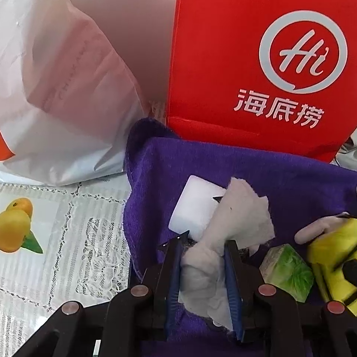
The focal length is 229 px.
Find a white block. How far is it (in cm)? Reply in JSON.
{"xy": [196, 206], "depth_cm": 19.3}
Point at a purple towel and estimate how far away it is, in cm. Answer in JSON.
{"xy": [279, 168], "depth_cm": 25.6}
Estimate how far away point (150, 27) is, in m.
0.215
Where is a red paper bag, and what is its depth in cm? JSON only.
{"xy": [279, 42], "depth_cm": 15.2}
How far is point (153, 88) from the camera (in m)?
0.232
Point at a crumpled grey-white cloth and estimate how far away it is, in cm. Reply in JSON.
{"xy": [242, 214], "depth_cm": 12.9}
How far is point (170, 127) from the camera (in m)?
0.243
